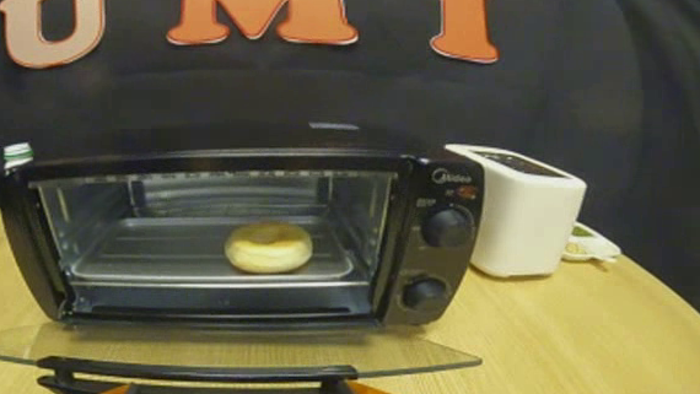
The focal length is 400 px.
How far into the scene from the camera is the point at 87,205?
35.3 centimetres

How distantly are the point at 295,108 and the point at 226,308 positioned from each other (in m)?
0.603

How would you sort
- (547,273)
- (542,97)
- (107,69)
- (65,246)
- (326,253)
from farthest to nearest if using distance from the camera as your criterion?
(542,97) > (107,69) > (547,273) > (326,253) > (65,246)

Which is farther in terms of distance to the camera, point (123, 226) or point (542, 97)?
point (542, 97)

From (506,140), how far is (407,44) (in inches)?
14.43

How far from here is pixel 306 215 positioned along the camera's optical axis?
520 millimetres

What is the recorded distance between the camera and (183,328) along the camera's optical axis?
0.340 m

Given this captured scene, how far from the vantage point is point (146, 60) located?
73.8 cm

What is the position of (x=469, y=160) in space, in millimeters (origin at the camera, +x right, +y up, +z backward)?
(104, 38, -335)

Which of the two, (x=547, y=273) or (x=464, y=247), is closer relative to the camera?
(x=464, y=247)

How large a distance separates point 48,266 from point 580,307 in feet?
2.115

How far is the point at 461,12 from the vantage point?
812 millimetres

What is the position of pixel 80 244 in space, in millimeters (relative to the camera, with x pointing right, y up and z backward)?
(-266, -49, -334)

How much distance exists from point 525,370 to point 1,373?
53.4 cm

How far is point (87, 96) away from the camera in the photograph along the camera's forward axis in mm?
740

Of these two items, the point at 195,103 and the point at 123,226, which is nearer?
the point at 123,226

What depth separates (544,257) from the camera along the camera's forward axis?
540 mm

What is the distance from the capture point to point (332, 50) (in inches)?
31.86

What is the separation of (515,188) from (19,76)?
3.360 ft

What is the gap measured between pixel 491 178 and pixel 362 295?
266 mm

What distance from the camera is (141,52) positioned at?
72.6cm

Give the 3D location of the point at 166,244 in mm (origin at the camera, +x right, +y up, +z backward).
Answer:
(-198, -57, -401)

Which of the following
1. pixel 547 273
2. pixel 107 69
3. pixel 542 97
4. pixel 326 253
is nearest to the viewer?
pixel 326 253
